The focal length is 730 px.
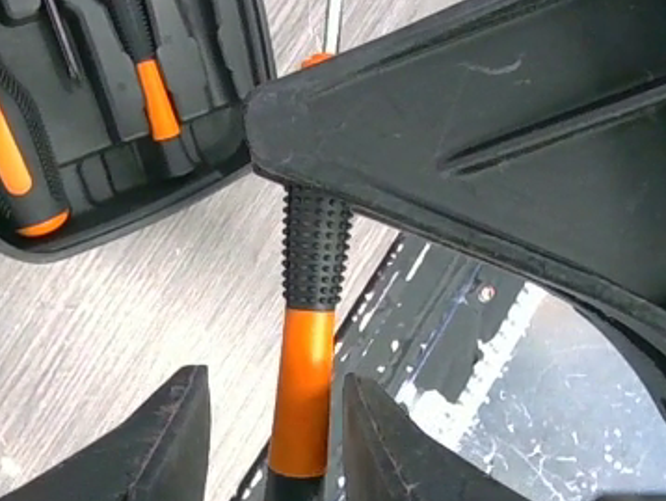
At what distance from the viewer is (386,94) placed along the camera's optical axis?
0.399ft

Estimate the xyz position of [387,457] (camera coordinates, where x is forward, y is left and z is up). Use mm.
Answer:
(95, -7, -27)

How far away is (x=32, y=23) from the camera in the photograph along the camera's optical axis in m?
0.274

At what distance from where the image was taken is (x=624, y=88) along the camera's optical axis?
12.0 centimetres

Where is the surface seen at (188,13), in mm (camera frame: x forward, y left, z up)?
(305, 60, 98)

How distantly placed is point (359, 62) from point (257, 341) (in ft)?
0.889

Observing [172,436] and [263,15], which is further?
[263,15]

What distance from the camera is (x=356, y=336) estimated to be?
1.361 ft

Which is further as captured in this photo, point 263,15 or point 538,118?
point 263,15

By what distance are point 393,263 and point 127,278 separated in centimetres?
15.8

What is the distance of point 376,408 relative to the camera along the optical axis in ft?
0.381

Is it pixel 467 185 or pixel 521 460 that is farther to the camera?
pixel 521 460

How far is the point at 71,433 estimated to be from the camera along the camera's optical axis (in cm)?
32.6

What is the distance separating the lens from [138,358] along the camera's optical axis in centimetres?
34.0

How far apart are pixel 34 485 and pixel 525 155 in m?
0.088

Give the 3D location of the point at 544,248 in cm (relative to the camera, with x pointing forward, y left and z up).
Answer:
(12.3, -3.5, 0.0)

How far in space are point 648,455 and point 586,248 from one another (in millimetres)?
567

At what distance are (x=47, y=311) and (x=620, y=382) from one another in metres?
0.440

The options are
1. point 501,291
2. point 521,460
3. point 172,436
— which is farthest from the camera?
point 521,460

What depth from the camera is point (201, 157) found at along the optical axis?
1.079 ft

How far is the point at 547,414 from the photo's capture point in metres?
0.527

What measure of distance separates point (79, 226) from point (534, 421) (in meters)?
0.361

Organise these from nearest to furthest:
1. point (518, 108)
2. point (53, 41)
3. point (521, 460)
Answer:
point (518, 108), point (53, 41), point (521, 460)
